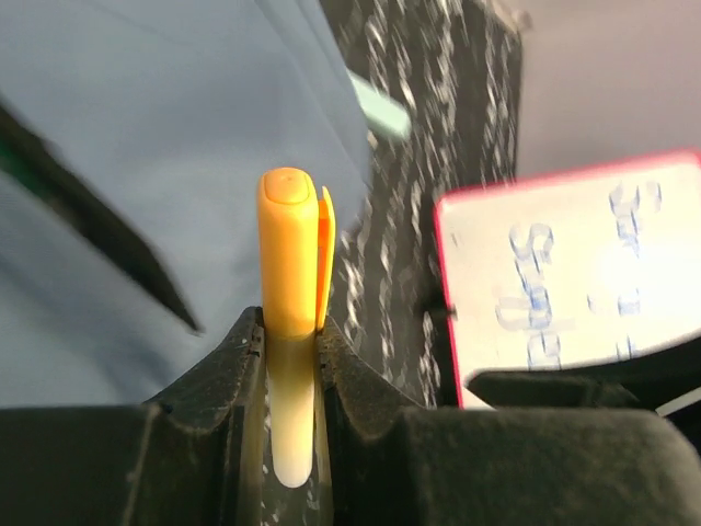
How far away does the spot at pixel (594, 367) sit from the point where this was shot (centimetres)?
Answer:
Estimated at 24.6 cm.
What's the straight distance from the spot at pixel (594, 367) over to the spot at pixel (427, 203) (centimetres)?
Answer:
Close to 36.8 cm.
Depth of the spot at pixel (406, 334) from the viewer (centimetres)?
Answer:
It's about 56.8 cm away.
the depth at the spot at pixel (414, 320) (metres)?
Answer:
0.581 m from the camera.
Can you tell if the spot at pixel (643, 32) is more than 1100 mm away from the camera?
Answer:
No
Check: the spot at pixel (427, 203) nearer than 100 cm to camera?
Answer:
Yes
